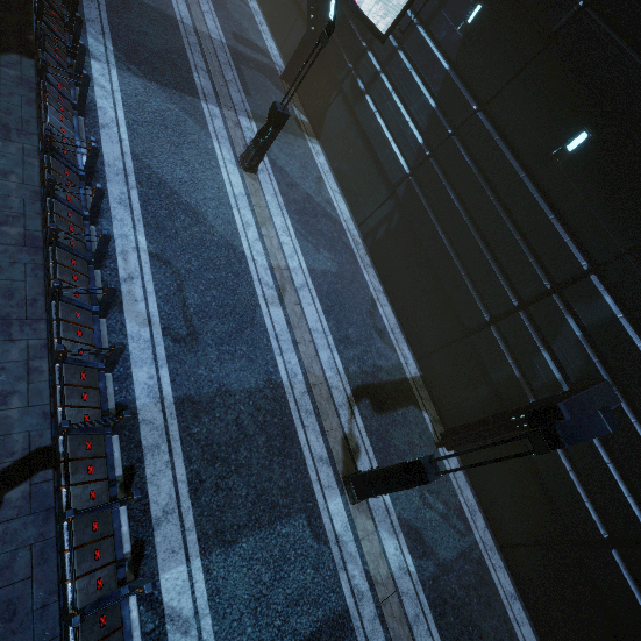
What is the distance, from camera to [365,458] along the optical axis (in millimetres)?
10076

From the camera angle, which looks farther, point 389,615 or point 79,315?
point 389,615

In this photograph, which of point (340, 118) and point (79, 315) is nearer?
point (79, 315)

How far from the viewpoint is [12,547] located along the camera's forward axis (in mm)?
5429

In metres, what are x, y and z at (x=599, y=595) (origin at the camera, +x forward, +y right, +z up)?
(9.73, 6.95, -6.83)

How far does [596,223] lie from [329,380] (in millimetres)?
7971

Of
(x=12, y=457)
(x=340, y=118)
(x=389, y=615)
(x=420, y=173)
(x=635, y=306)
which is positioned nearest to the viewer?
(x=12, y=457)

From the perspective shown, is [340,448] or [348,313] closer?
[340,448]

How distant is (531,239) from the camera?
34.1 feet

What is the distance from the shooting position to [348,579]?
8263 millimetres

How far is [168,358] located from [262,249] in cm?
482

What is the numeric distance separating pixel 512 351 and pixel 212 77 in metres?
14.9

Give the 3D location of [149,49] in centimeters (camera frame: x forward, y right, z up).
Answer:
(1280, -613, 970)

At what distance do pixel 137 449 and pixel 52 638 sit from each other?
2641mm

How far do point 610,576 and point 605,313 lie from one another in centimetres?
633

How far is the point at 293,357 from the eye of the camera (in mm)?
10231

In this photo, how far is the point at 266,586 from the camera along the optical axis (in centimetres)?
723

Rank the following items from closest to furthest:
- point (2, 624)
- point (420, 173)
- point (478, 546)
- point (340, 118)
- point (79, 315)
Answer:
1. point (2, 624)
2. point (79, 315)
3. point (478, 546)
4. point (420, 173)
5. point (340, 118)

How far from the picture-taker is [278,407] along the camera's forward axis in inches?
362

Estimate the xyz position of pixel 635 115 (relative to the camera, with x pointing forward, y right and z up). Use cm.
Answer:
(865, 734, 479)

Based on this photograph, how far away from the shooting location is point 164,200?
10.0m

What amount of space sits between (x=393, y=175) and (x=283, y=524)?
39.0ft

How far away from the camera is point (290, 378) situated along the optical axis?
9804 millimetres
